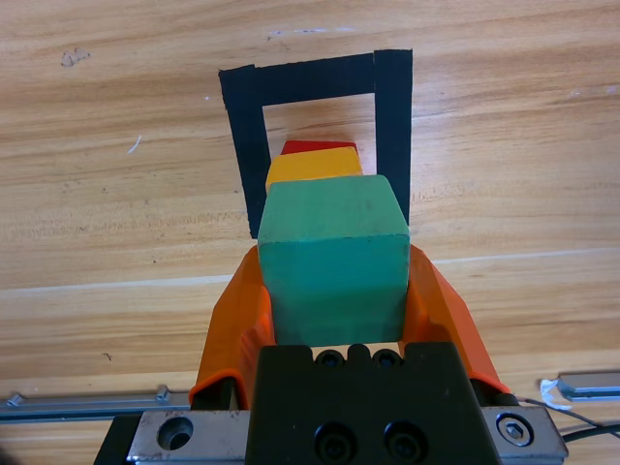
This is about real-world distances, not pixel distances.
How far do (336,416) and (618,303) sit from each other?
29.4 centimetres

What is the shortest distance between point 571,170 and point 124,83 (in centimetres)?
26.1

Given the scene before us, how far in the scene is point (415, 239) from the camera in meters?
0.25

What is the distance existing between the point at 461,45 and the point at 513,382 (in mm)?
259

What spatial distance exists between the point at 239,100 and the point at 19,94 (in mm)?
125

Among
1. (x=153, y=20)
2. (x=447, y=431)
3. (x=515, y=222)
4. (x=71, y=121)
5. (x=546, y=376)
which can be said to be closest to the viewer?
(x=447, y=431)

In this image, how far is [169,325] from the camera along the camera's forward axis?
290 millimetres

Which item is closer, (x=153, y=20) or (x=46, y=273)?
(x=153, y=20)

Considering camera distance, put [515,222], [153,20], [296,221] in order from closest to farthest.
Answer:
1. [296,221]
2. [153,20]
3. [515,222]

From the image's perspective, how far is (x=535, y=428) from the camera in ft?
0.24

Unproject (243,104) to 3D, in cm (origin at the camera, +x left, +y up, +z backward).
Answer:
(3.6, 7.3, -21.2)

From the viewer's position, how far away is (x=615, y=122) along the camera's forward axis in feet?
0.69

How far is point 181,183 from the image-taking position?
235 mm

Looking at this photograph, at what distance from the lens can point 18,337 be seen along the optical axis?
0.30m

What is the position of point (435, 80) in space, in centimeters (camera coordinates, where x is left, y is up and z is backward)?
(-6.7, 8.3, -20.2)

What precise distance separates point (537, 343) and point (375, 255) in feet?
0.82

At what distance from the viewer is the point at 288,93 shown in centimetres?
20.8

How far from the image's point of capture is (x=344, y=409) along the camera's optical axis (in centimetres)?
6.7

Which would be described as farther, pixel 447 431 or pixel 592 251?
pixel 592 251

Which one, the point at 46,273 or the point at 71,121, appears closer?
the point at 71,121

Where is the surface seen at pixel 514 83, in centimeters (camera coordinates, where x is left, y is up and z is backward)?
(-11.0, 8.1, -20.2)

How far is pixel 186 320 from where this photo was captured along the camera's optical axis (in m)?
0.29
